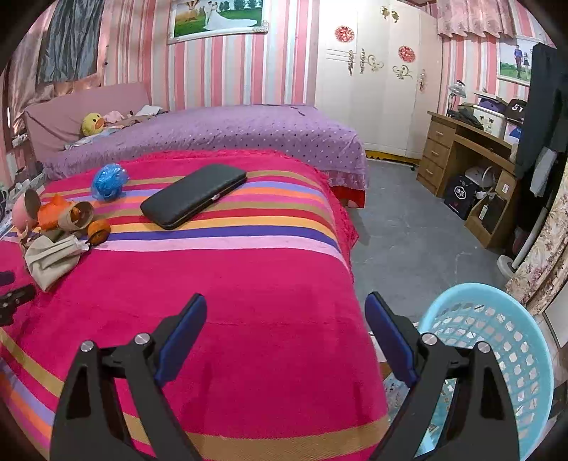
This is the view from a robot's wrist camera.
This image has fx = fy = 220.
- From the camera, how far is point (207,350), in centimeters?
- roughly 12.6 cm
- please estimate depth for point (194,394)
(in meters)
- roughly 0.100 m
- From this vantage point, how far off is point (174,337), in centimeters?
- roughly 7.4 cm
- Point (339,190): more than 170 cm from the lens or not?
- no
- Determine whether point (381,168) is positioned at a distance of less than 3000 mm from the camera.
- yes
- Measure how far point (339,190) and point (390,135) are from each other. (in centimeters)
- roughly 174.5 cm
